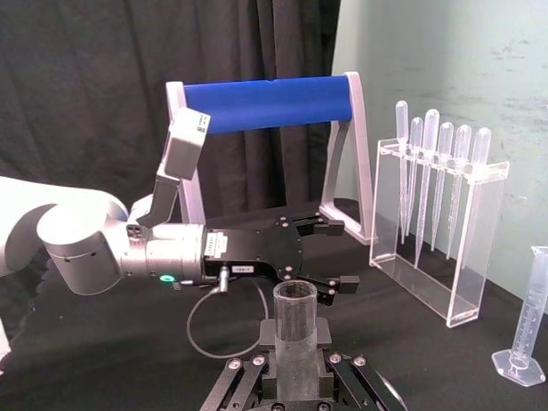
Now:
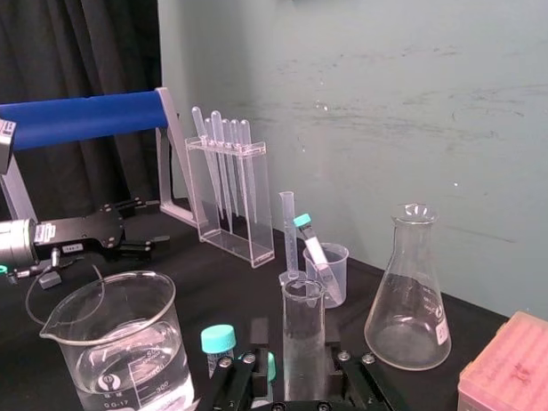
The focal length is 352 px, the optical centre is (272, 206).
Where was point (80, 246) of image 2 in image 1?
[251, 269]
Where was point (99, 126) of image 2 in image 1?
[278, 115]
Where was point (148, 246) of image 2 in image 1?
[332, 288]
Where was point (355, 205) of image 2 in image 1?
out of view
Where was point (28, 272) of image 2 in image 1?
[191, 281]
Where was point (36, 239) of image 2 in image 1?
[206, 252]
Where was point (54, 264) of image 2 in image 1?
[222, 289]
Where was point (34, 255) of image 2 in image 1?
[202, 271]
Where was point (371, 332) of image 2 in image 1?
out of view
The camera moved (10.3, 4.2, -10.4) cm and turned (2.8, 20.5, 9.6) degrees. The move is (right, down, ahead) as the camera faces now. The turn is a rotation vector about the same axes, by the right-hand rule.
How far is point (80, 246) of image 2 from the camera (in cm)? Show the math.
Match in image 1: (251, 269)
Lens distortion: small
With the camera's turn undone = (251, 269) rotated by (-2.8, -20.5, -9.6) degrees = (130, 307)
Shift in y = 307 - 246 = 61 px
Pixels from centre = 307 - 206 = 101 px
Depth = (focal length · move down - pixels from centre · move ahead) / shift = (352 · 4.2 - 101 · (-10.4)) / 61 = (1478.4 - (-1050.4)) / 61 = 2528.8 / 61 = 41.5 cm
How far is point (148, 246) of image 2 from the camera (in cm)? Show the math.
Match in image 1: (332, 288)
Lens distortion: small
With the camera's turn undone = (332, 288) rotated by (-2.8, -20.5, -9.6) degrees = (220, 306)
Shift in x = 220 - 148 = 72 px
Pixels from centre = 220 - 272 = -52 px
Depth = (focal length · move right - pixels from centre · move ahead) / shift = (352 · 10.3 - (-52) · (-10.4)) / 72 = (3625.6 - 540.8) / 72 = 3084.8 / 72 = 42.8 cm
